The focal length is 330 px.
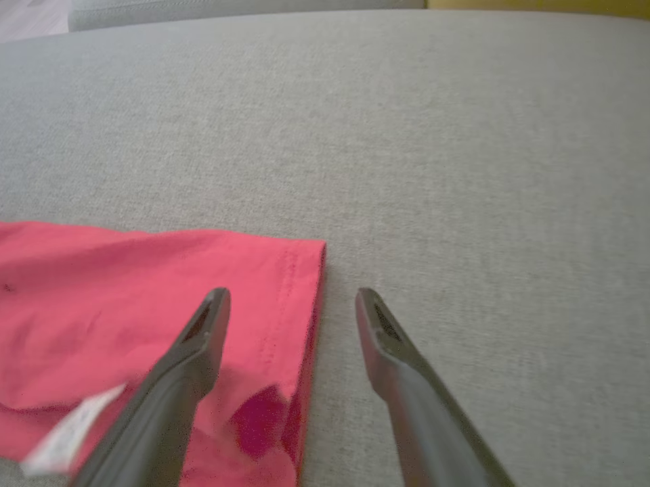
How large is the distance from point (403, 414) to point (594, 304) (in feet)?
0.477

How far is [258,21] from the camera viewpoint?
33.0 centimetres

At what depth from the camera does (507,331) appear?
16.0cm

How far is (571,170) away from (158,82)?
0.300 meters

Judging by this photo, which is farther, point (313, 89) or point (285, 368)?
point (313, 89)

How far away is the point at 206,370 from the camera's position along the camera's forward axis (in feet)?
0.270

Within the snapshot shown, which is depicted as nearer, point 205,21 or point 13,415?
point 13,415

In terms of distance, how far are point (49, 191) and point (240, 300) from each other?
172mm

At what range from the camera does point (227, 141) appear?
8.88 inches

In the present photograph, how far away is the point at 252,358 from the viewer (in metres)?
0.135

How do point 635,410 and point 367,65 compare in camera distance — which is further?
point 367,65

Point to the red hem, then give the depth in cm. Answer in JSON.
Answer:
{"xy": [307, 297], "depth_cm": 15.3}

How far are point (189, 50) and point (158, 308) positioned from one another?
0.256 m

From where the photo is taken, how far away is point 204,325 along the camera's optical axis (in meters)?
0.089

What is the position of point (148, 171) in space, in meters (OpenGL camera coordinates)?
(-0.117, 0.048, -0.214)

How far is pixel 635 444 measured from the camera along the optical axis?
0.137 m

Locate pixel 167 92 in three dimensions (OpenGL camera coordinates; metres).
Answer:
(-0.125, 0.120, -0.262)

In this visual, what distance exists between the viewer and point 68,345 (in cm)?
14.4
